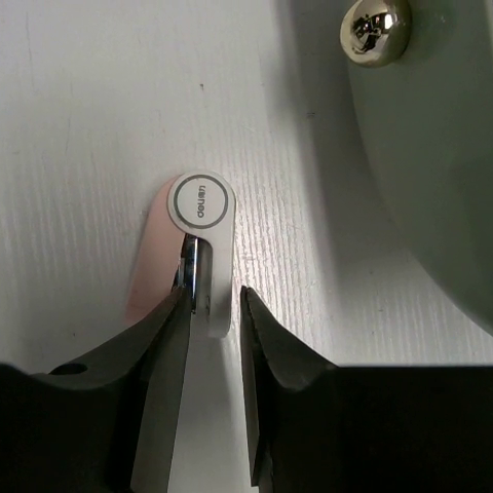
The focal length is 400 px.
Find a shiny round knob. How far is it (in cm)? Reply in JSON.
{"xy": [376, 28], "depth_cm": 12.7}
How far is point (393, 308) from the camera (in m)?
0.19
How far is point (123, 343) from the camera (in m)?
0.09
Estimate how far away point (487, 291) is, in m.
0.11
